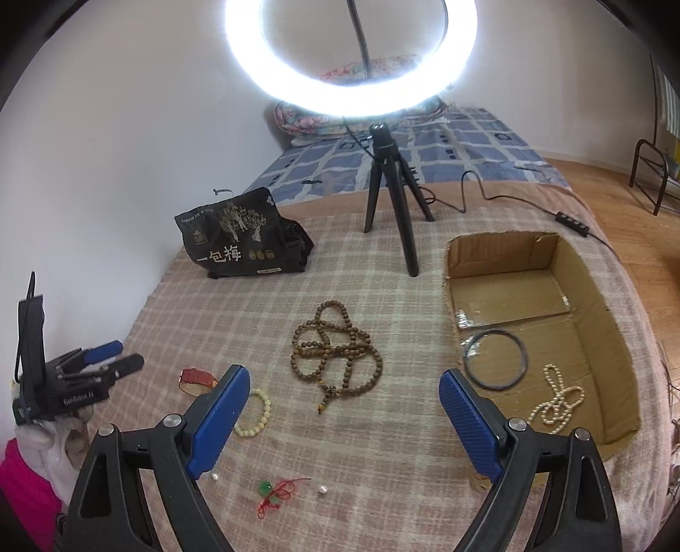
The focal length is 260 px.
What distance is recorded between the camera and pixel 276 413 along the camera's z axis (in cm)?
26.6

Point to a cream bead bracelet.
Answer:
[254,414]

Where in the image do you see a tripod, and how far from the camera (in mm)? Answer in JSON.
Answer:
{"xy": [401, 214], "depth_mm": 323}

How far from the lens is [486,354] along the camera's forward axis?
0.778ft

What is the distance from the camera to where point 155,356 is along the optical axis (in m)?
0.380

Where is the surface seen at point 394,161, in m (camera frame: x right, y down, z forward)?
(0.066, -0.170, 0.295)

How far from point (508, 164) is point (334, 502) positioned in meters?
0.770

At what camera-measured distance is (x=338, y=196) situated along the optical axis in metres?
0.551

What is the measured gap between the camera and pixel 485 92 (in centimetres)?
96.0

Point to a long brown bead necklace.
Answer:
(335, 352)

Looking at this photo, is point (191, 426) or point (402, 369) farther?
point (402, 369)

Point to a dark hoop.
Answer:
[495, 359]

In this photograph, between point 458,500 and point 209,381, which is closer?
point 458,500

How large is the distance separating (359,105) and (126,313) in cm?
62.9

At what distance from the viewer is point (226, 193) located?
0.784 m

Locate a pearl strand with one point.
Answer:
(557, 401)

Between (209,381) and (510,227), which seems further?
(510,227)

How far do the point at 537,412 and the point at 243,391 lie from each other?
0.810 feet

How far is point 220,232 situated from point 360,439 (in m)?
0.378

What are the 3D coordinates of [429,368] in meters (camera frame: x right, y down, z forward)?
(0.091, 0.076, 0.253)

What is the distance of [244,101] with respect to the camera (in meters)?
0.779

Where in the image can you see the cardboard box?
(595, 297)

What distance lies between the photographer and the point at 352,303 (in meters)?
0.342
